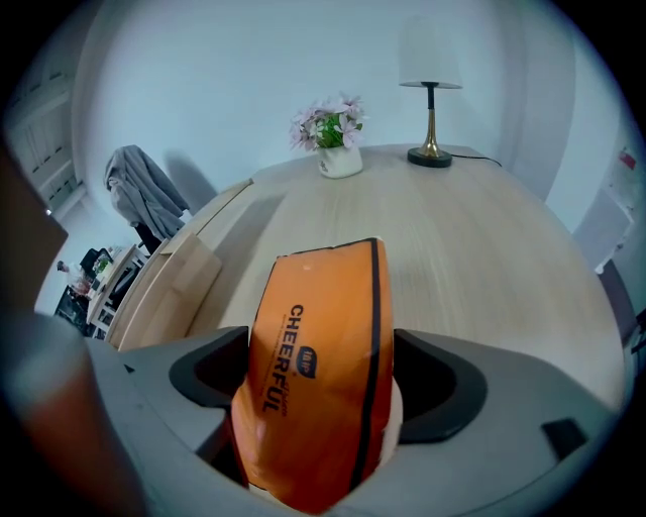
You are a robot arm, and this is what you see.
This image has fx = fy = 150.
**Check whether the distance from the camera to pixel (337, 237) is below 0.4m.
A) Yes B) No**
A)

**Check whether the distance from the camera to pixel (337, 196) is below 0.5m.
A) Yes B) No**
A)

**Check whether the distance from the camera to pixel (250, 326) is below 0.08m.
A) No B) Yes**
A)

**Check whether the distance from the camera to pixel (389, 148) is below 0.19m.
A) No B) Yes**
A)

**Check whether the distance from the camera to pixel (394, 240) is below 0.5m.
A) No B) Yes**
B)

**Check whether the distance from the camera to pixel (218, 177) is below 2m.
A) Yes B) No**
A)

